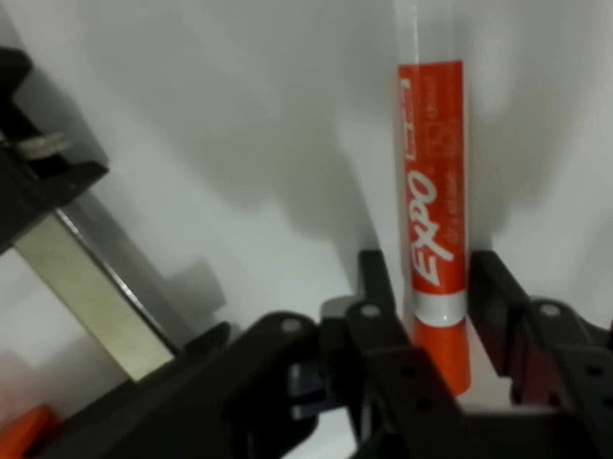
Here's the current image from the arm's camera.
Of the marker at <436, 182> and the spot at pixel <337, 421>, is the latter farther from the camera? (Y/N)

Y

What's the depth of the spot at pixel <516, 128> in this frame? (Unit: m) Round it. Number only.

0.15

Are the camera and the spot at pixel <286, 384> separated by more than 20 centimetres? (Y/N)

N

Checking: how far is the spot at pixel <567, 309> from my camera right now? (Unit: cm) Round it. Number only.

13

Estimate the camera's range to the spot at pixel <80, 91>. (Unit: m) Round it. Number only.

0.15

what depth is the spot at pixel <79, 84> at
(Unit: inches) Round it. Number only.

6

